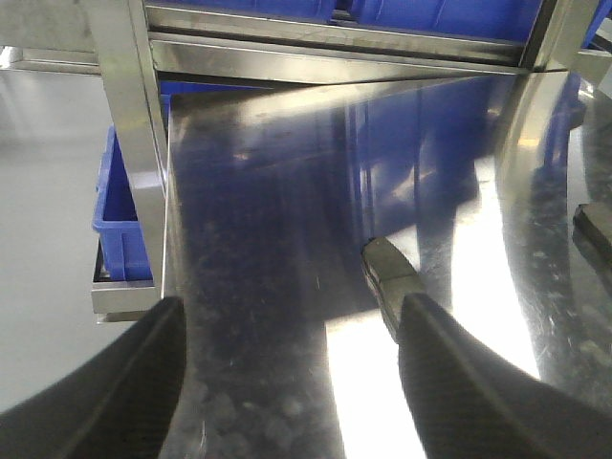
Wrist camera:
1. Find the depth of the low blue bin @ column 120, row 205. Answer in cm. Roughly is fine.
about 90 cm
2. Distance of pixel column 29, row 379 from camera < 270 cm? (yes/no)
yes
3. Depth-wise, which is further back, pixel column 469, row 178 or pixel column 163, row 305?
pixel column 469, row 178
